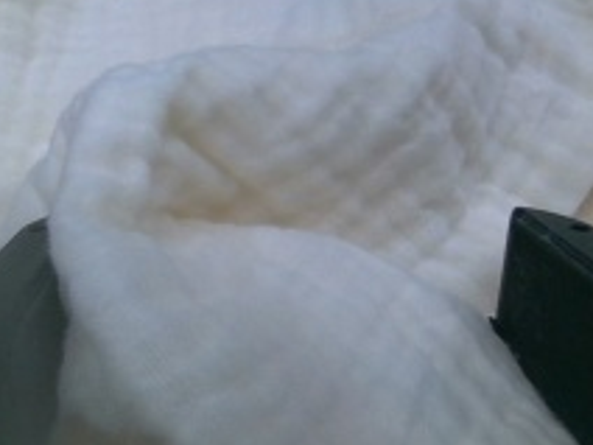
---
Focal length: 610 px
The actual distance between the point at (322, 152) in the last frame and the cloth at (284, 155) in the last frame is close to 0.6 cm.
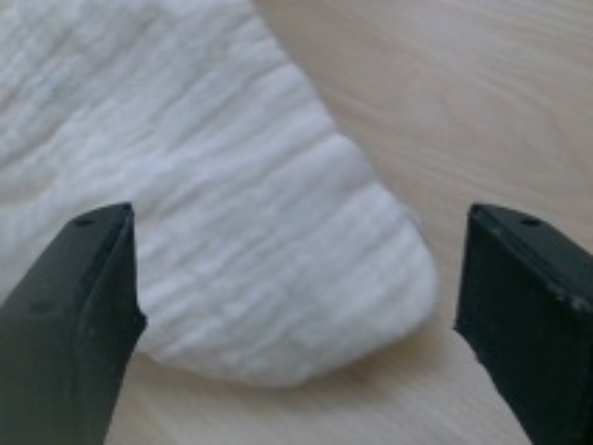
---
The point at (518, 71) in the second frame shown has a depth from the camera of 21.0 cm.
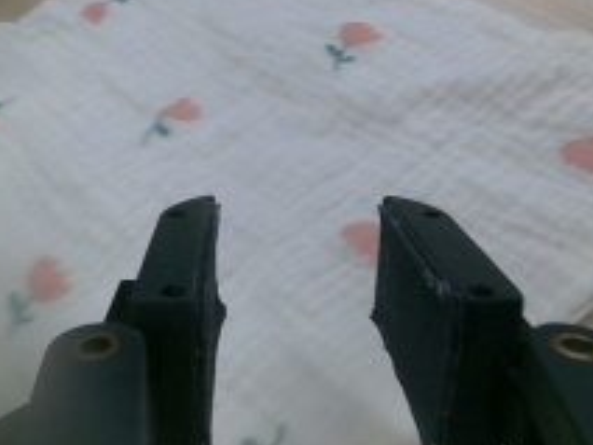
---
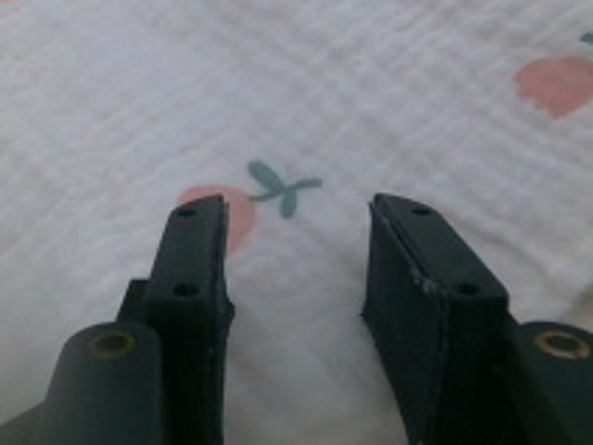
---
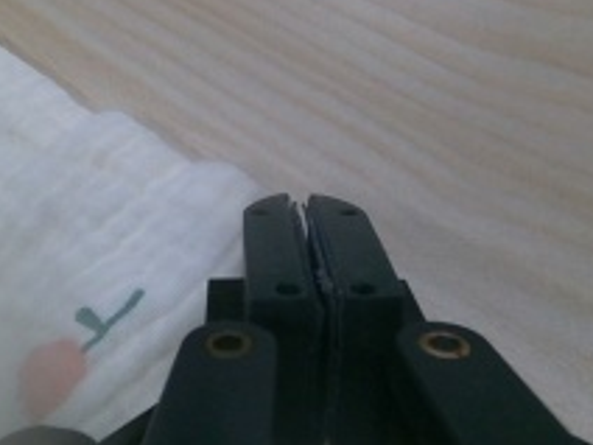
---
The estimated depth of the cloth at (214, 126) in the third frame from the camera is 23.1 cm.
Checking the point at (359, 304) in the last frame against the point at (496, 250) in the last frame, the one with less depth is the point at (359, 304) in the last frame.
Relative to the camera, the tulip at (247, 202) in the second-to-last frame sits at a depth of 12.4 cm.
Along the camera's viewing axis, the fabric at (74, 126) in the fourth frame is 13.7 cm out.
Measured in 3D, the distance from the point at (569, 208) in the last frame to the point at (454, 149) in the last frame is 2.3 cm.
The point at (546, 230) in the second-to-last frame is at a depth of 11.5 cm.
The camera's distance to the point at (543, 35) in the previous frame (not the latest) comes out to 13.5 cm.
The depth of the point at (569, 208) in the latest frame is 11.3 cm.
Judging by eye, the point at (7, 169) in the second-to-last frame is 13.4 cm from the camera.
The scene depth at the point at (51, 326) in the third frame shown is 18.9 cm.
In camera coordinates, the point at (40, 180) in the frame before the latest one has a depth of 13.2 cm.
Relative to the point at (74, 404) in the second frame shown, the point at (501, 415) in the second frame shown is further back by 7.7 cm.
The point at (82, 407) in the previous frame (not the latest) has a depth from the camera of 5.6 cm.
